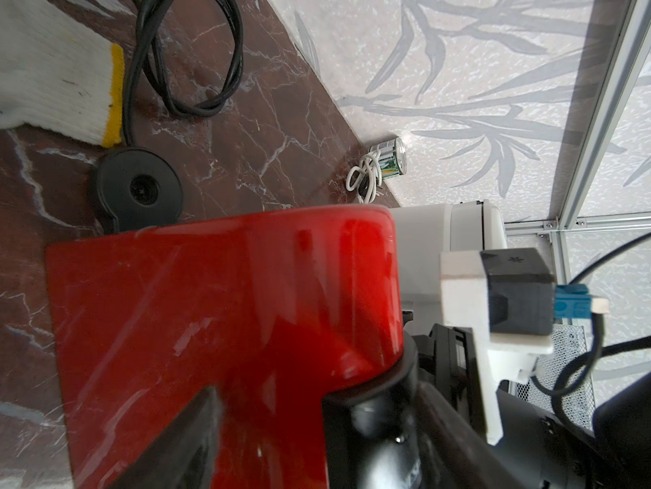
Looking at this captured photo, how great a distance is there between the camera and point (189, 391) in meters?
0.104

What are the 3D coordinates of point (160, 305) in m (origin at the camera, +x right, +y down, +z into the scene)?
(-0.068, 0.023, 0.111)

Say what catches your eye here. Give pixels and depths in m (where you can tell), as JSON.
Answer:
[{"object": "white glove", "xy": [20, 64], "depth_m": 0.150}, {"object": "red shell", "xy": [223, 318], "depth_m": 0.094}, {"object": "black cable", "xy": [234, 70]}]

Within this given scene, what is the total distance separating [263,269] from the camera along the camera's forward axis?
87 mm

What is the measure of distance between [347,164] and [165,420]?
463 mm

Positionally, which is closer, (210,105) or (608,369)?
(210,105)

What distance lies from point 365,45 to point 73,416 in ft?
1.687

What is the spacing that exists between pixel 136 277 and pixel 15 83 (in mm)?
139

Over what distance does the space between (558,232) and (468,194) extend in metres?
0.278

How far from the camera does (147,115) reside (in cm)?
21.6

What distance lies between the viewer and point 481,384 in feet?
0.420

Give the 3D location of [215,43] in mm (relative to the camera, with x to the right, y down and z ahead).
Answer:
(-114, -193, 276)

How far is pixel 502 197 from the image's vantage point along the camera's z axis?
75.3 centimetres

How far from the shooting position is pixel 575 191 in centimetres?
62.7

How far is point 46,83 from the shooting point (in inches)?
6.28

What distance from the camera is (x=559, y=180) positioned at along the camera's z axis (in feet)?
2.175

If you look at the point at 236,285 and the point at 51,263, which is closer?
the point at 236,285
